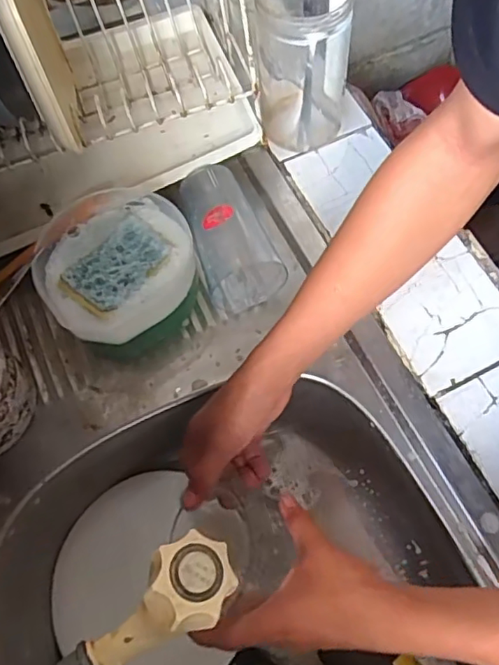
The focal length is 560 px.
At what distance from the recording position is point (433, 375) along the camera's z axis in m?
0.51

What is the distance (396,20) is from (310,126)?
1.516 feet

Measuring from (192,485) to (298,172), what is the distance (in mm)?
347

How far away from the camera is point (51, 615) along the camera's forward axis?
0.54m

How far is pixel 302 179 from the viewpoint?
602mm

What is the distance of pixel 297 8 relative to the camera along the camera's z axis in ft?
1.85

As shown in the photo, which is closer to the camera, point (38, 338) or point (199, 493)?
point (199, 493)

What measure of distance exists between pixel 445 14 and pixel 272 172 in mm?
600

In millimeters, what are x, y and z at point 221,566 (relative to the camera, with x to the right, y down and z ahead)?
(-15, 132, 326)

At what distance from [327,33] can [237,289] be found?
247mm

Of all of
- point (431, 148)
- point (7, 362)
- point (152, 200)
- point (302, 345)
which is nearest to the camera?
point (431, 148)

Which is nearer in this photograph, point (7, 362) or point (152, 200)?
point (7, 362)

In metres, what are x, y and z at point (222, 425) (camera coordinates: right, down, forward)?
(-0.021, 0.072, 0.446)

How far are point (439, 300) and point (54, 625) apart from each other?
0.48 meters

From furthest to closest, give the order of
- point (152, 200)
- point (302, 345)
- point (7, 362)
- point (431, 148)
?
point (152, 200)
point (7, 362)
point (302, 345)
point (431, 148)

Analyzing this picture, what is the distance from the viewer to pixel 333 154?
0.61m

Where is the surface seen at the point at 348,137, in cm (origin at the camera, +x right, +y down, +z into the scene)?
(11.2, -22.0, 61.8)

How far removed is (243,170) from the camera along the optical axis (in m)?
0.61

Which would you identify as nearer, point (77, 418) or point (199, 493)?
point (199, 493)

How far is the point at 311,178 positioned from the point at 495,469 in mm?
343

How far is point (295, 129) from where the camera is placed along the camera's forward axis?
1.985 ft

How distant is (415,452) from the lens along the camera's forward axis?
0.49 m

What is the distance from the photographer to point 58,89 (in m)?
0.63
